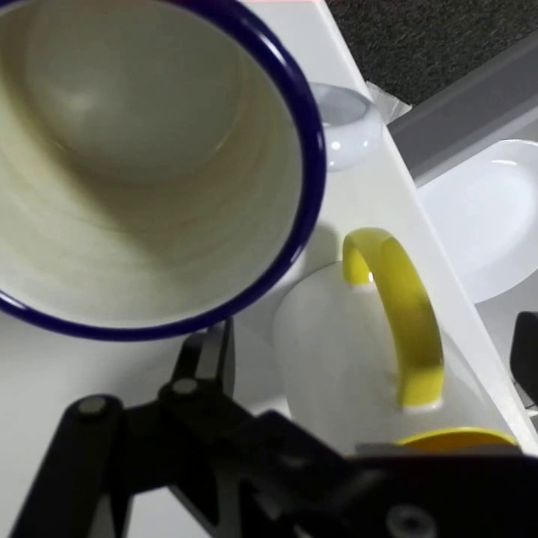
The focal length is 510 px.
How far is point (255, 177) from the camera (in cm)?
16.6
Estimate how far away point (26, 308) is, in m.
0.130
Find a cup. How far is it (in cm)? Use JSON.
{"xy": [114, 137], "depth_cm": 19.3}
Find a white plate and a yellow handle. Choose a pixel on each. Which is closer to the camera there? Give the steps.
White plate: pixel (500, 202), depth ≈ 48.7 cm
Yellow handle: pixel (376, 260), depth ≈ 18.3 cm
Comparison: 18.3 < 48.7
Answer: yellow handle
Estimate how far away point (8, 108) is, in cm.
16.0
